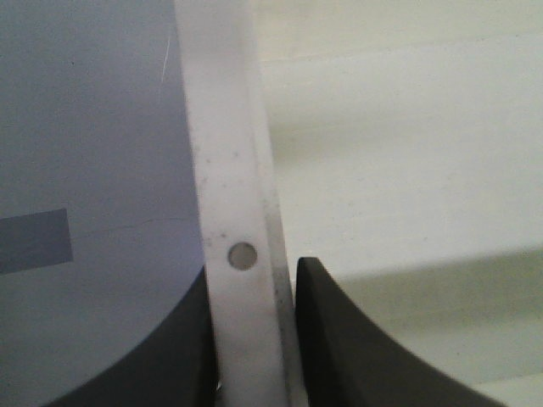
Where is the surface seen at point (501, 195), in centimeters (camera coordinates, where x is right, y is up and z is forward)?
(17.0, -0.8, 29.8)

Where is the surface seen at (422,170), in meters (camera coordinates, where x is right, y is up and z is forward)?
(0.118, 0.010, 0.310)

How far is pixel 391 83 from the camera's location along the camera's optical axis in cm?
31.8

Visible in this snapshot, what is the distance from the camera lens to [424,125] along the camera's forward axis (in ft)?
0.990

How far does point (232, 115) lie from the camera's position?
0.301ft

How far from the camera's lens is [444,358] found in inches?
11.71

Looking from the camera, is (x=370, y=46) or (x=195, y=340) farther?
(x=370, y=46)

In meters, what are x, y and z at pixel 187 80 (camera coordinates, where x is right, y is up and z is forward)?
(-0.017, 0.023, 0.093)

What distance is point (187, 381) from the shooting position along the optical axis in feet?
0.214

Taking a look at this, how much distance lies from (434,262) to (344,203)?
79 millimetres

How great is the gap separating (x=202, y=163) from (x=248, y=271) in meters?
0.025

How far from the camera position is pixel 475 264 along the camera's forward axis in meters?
0.300

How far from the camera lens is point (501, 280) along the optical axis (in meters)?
0.304

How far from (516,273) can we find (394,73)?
175 mm

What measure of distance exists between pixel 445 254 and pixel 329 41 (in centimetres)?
17.7

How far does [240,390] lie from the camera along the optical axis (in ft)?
0.284

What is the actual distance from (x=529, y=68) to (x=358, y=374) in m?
0.335

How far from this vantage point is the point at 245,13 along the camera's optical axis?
98 mm

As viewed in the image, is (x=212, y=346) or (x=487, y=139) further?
(x=487, y=139)

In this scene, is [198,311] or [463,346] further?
[463,346]

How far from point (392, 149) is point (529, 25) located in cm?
13.5
